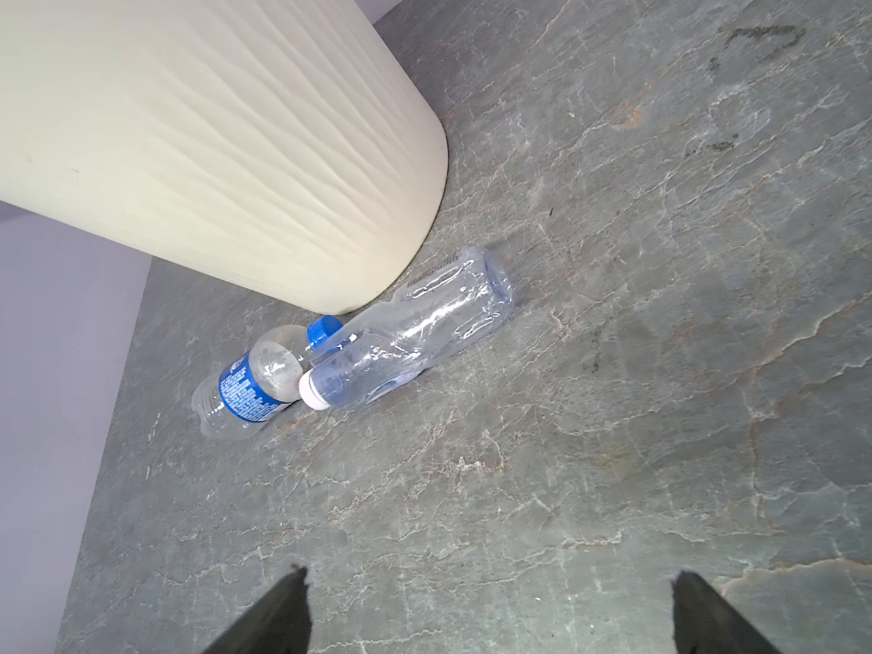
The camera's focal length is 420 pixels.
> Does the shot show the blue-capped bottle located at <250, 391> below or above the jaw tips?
In the shot, the blue-capped bottle located at <250, 391> is above the jaw tips.
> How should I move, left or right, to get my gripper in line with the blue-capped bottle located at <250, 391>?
Left, no doubt.
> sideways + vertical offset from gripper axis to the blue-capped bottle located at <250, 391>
Go 7.9 inches left and 3.9 inches down.
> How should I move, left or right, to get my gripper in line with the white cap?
Left, no doubt.
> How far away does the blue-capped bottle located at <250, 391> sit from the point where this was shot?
Maybe 14.1 inches.
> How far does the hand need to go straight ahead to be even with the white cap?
That'd be 8.8 inches.
